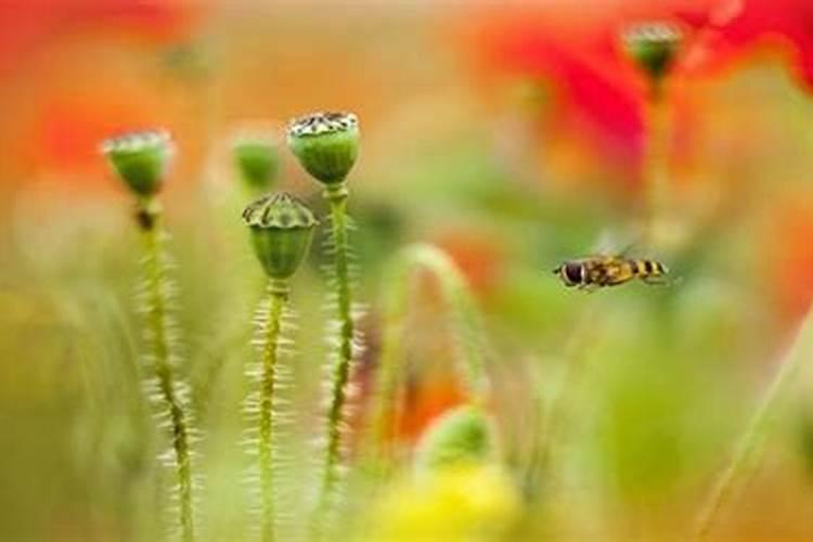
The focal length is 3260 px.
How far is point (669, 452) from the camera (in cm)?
51.4
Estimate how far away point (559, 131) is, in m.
0.542
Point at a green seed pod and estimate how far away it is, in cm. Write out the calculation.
Position in the image: (280, 232)
Endpoints: (275, 194), (285, 278)
Apparent size = √((285 - 275)² + (278 - 194)²) = 85 px
Actual size ≈ 1.1 cm
Depth = focal length × actual size / apparent size = 3260 × 1.1 / 85 = 42.2 cm
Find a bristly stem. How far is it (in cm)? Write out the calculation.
Position in the image: (344, 339)
Endpoints: (324, 505), (344, 186)
Apparent size = √((344 - 324)² + (505 - 186)²) = 320 px
Actual size ≈ 4.2 cm
Depth = focal length × actual size / apparent size = 3260 × 4.2 / 320 = 42.8 cm
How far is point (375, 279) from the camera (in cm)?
52.0
